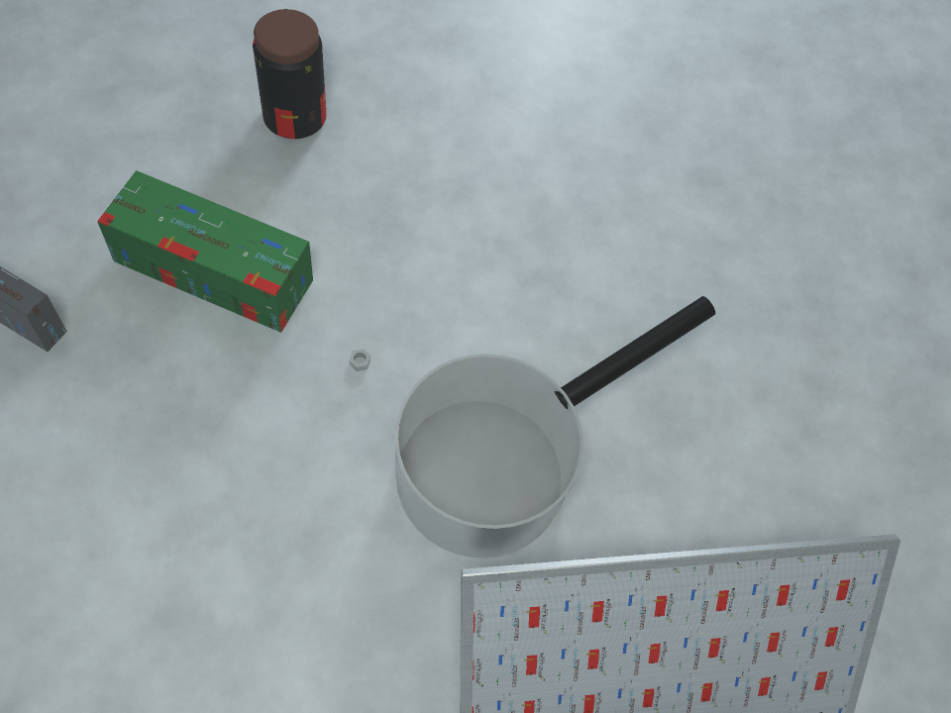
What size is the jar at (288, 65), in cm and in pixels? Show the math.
Actual size ≈ 14.3 cm
Opposite edges: (282, 9), (298, 138)
Apparent size = √((298 − 282)² + (138 − 9)²) = 130 px
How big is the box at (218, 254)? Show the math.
Actual size ≈ 21.0 cm
Opposite edges: (108, 208), (305, 291)
Apparent size = √((305 − 108)² + (291 − 208)²) = 214 px
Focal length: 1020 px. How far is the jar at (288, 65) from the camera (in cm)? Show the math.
Distance = focal length × actual size / apparent size = 1020 × 14.3 / 130 = 112.2 cm
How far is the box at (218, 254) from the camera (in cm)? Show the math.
Distance = focal length × actual size / apparent size = 1020 × 21.0 / 214 = 100.1 cm
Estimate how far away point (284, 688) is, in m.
0.886
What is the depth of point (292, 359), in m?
1.036
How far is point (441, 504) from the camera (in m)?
0.973
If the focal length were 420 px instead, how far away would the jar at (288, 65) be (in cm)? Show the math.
Distance = focal length × actual size / apparent size = 420 × 14.3 / 130 = 46.2 cm
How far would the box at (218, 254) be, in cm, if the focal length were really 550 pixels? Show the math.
Distance = focal length × actual size / apparent size = 550 × 21.0 / 214 = 54.0 cm
